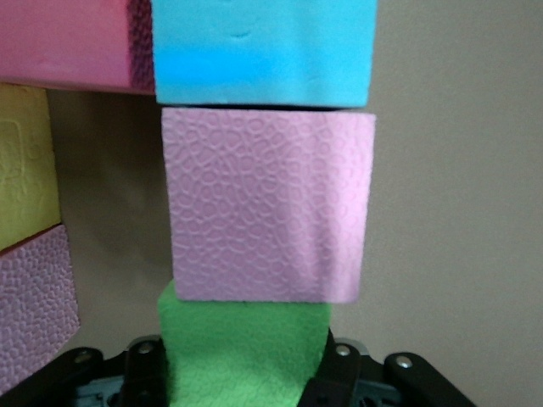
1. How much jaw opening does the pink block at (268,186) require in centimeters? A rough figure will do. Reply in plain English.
My estimate is 6 centimetres.
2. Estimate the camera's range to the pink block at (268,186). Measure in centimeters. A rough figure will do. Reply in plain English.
Depth: 10 centimetres.
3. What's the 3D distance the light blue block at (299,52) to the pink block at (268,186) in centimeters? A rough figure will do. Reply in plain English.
It comes to 4 centimetres.
